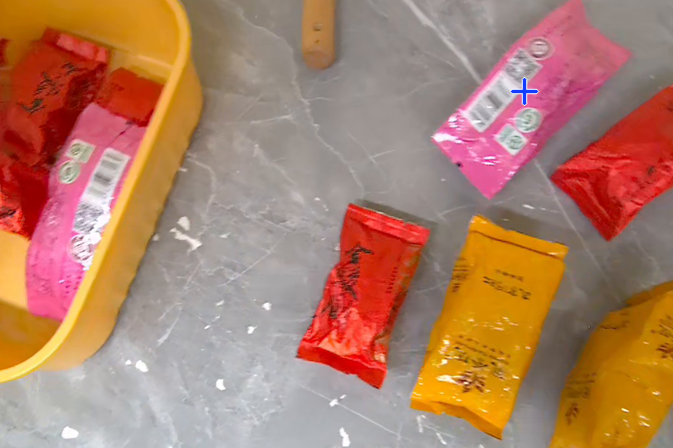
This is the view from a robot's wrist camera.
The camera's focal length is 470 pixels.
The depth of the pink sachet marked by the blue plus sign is 290 mm.
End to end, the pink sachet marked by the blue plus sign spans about 127 mm.
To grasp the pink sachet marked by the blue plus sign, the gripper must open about 56 mm.
